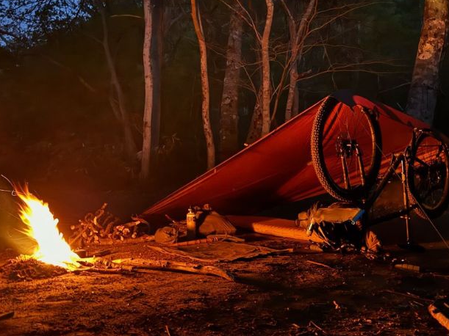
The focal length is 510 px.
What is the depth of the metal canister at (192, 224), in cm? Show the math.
Endpoints: (191, 207), (191, 238)
Physical size ≈ 34.5 cm
Size in the image = 238 − 207 = 31 px
Depth = focal length × physical size / size in the image = 510 × 34.5 / 31 = 567.6 cm
